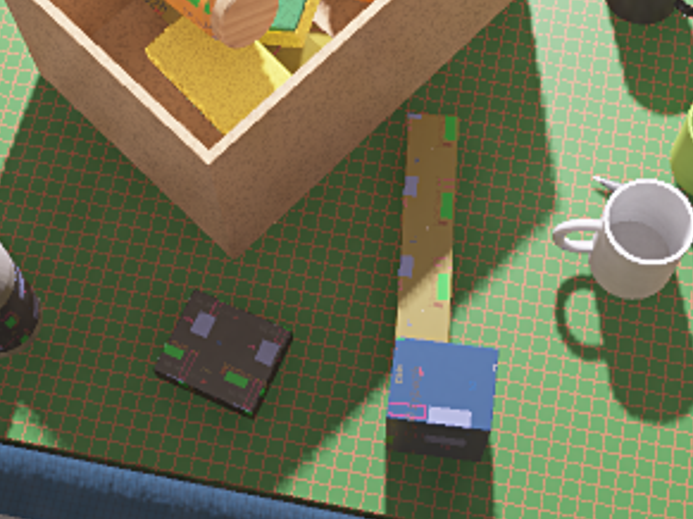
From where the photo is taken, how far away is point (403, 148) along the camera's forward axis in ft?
4.293

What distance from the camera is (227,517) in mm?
2021

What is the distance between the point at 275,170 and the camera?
1.189 metres

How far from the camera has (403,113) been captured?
1320mm

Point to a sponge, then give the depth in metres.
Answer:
(215,72), 1.193 metres

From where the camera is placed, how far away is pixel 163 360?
122.2cm

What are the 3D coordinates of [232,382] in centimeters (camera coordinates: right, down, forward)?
(-9.4, 10.1, 121.6)

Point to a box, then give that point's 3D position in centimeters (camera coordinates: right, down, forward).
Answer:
(441, 398), at (7.2, 10.5, 111.1)

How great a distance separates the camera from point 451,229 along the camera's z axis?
1242 millimetres

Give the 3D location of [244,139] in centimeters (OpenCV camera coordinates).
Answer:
(-7.6, -9.0, 108.7)

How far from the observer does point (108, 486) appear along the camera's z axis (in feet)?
6.684

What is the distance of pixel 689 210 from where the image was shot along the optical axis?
3.887 ft
